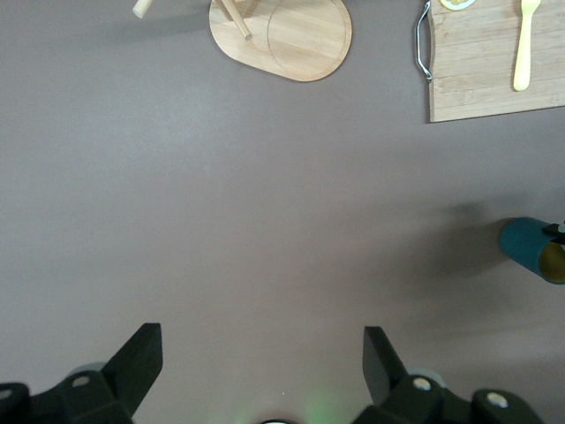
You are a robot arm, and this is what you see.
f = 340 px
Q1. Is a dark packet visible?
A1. No.

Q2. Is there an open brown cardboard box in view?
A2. No.

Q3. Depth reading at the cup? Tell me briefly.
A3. The cup is at a depth of 0.503 meters.

